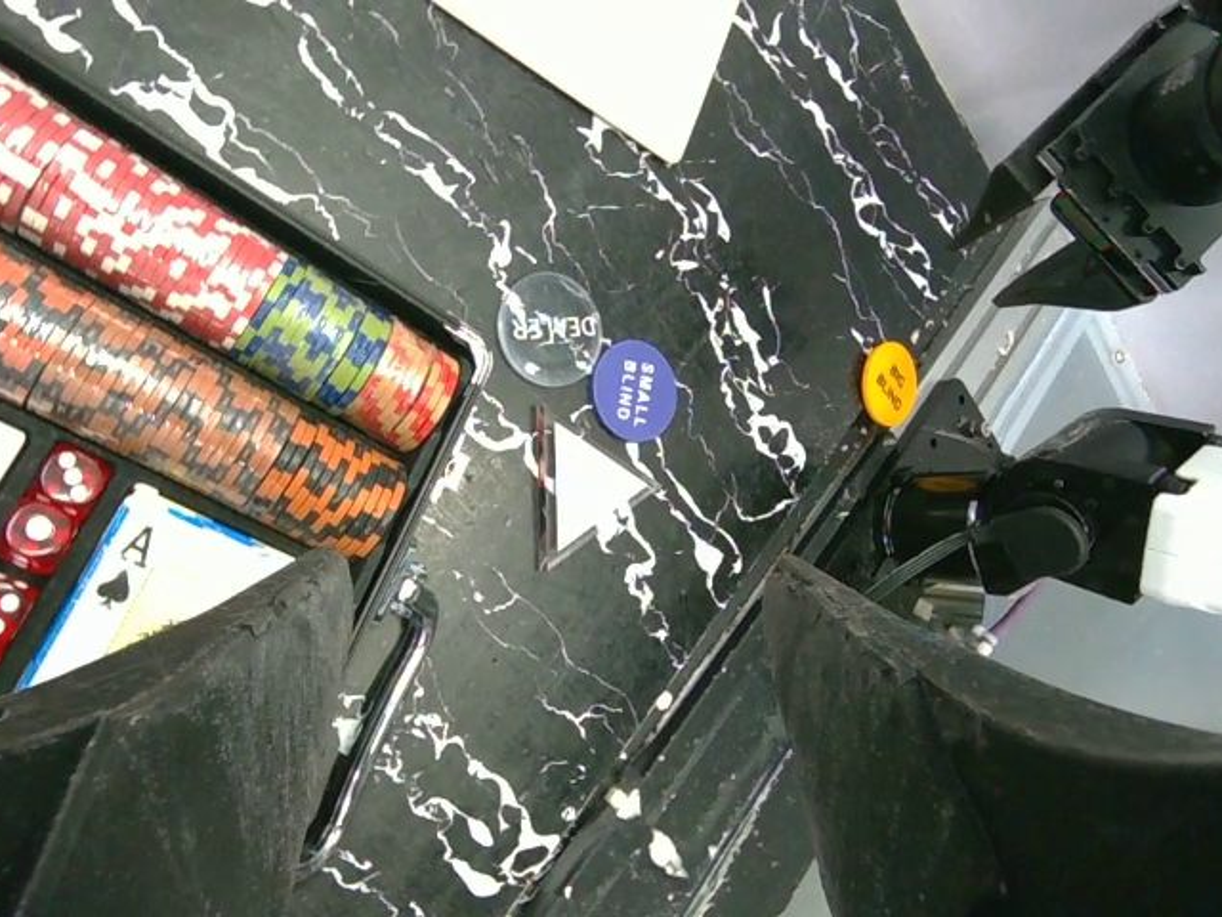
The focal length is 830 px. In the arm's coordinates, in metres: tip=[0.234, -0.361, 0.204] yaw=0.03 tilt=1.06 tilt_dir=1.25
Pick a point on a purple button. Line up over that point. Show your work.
Purple button: pixel (634, 386)
Where the gripper would land: (297, 549)
Gap right in the picture ≈ 0.150 m
Gap up in the picture ≈ 0.074 m
Picture right, in the arm's axes = (cos(yaw), sin(yaw)) = (cos(0.03), sin(0.03)) = (1.000, 0.030)
Picture up, in the arm's axes = (-sin(yaw), cos(yaw)) = (-0.030, 1.000)
Move = gap right × picture right + gap up × picture up = 0.150 × (1.000, 0.030) + 0.074 × (-0.030, 1.000) = (0.148, 0.079) m
Target = tip + move = (0.234, -0.361) + (0.148, 0.079) = (0.382, -0.282) m
Length of the move = √(0.148² + 0.079²) = 0.168 m
Lined up before the move (within 0.02 m)? 0.168 ≥ 0.02, so no
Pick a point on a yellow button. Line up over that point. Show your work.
Yellow button: pixel (888, 386)
Where the gripper would land: (297, 549)
Gap right in the picture ≈ 0.330 m
Gap up in the picture ≈ 0.091 m
Picture right, in the arm's axes = (cos(yaw), sin(yaw)) = (cos(0.03), sin(0.03)) = (1.000, 0.030)
Picture up, in the arm's axes = (-sin(yaw), cos(yaw)) = (-0.030, 1.000)
Move = gap right × picture right + gap up × picture up = 0.330 × (1.000, 0.030) + 0.091 × (-0.030, 1.000) = (0.327, 0.101) m
Target = tip + move = (0.234, -0.361) + (0.327, 0.101) = (0.561, -0.260) m
Length of the move = √(0.327² + 0.101²) = 0.342 m
Lined up before the move (within 0.02 m)? 0.342 ≥ 0.02, so no
